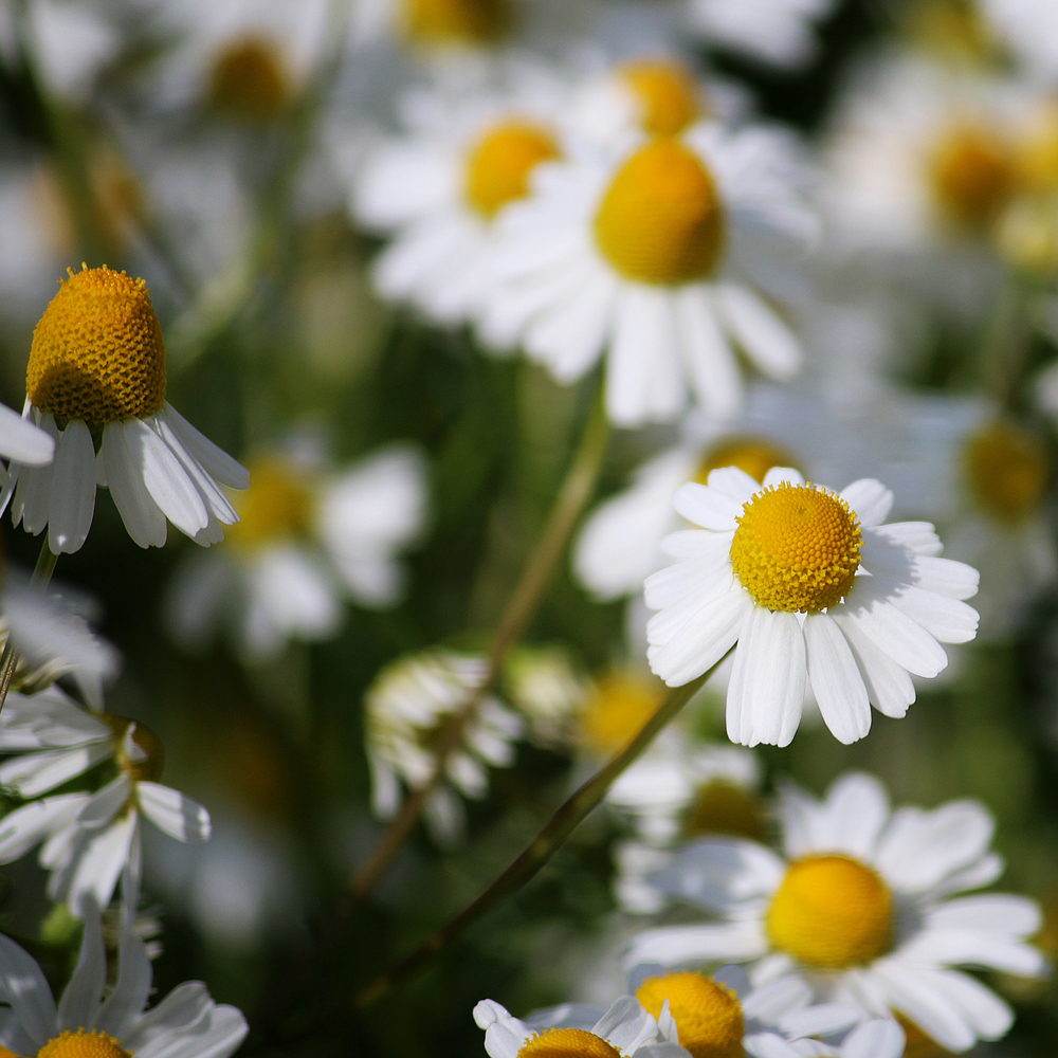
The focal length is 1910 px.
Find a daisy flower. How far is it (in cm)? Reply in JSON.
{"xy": [656, 268], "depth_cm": 14.0}
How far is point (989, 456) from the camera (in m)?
0.159
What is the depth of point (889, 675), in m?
0.098
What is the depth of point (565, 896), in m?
0.138
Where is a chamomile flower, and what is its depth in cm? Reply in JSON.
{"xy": [804, 603], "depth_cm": 9.8}
